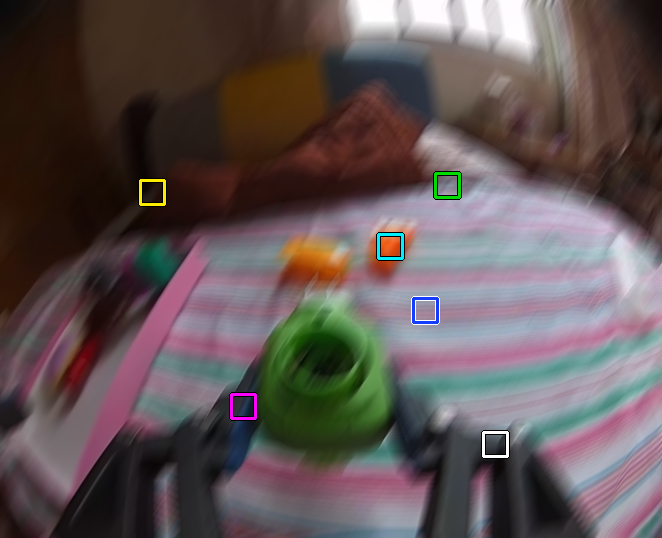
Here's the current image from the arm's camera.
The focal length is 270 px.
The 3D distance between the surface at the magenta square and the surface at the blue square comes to 17.3 cm.
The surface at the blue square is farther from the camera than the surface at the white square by 15.4 cm.
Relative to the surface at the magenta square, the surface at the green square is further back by 35.1 cm.
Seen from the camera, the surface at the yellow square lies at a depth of 93.1 cm.
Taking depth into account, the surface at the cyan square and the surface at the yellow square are 110.5 cm apart.
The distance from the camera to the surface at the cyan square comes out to 25.7 cm.
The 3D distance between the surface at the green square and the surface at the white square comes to 45.1 cm.
